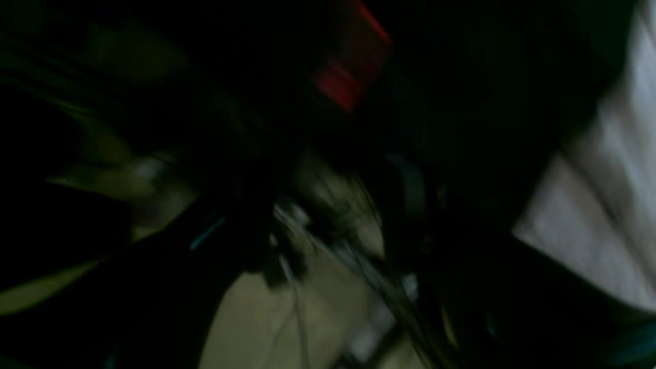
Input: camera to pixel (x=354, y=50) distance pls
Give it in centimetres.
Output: about 17.0 centimetres
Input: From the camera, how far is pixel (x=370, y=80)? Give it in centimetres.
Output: about 17.2 centimetres
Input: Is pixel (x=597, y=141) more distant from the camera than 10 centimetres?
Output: yes
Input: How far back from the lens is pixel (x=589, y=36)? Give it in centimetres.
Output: about 18.5 centimetres
